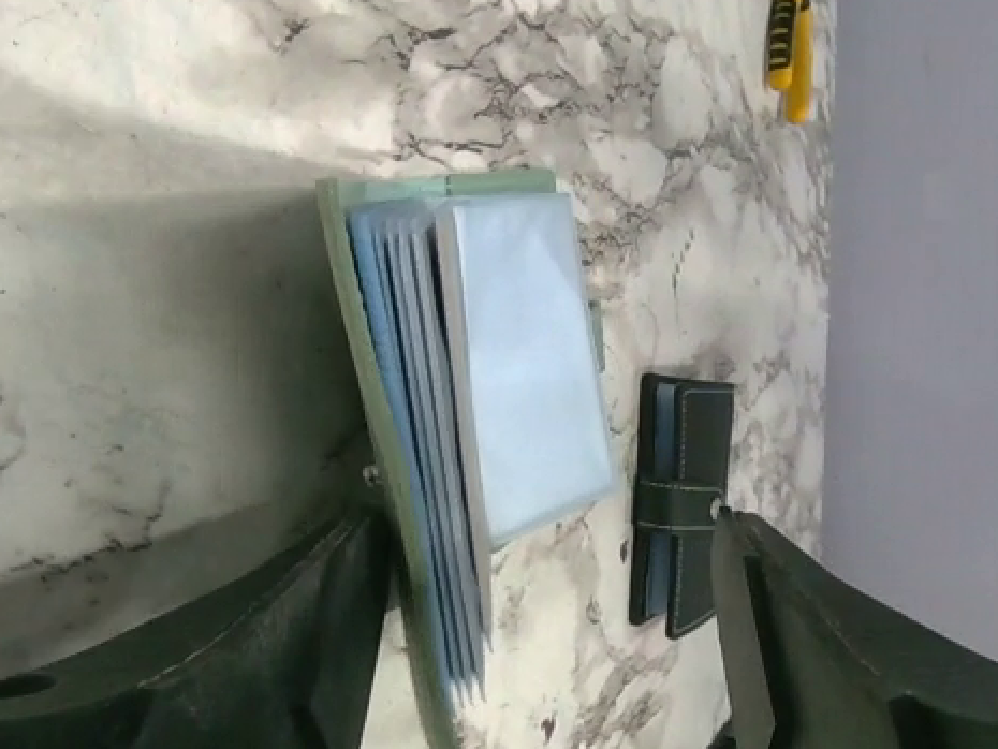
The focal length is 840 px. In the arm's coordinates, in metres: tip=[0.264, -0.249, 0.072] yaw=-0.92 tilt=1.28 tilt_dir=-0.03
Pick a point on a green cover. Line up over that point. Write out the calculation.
Green cover: pixel (340, 198)
Spot straight below the gripper: (422, 521)
Offset right in the image ≈ -0.011 m
Offset up in the image ≈ 0.060 m
Image right, in the arm's axes = (cos(yaw), sin(yaw)) = (cos(-0.92), sin(-0.92)) = (0.606, -0.796)
Image up, in the arm's axes = (-sin(yaw), cos(yaw)) = (0.796, 0.606)
Move = offset right × image right + offset up × image up = -0.011 × (0.606, -0.796) + 0.060 × (0.796, 0.606) = (0.041, 0.045) m
New position = tip + move = (0.264, -0.249) + (0.041, 0.045) = (0.305, -0.204) m
Distance to move = √(0.041² + 0.045²) = 0.061 m
Lined up before moving (within 0.02 m)? 0.061 ≥ 0.02, so no
